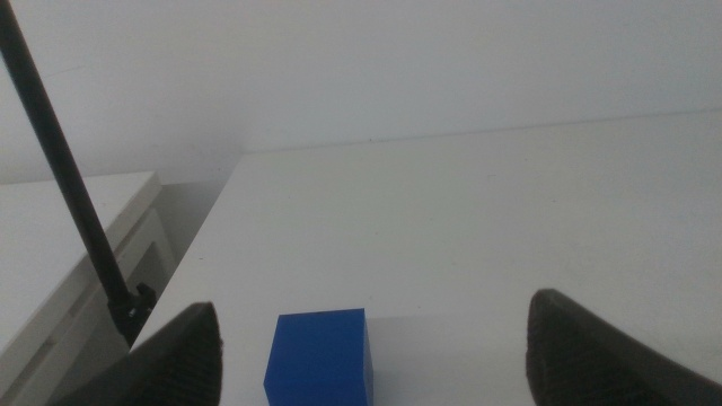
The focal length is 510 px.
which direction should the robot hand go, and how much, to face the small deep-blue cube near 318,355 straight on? left: 26 millimeters, down: 99 millimeters
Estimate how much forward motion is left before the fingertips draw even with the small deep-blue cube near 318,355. 123 millimeters
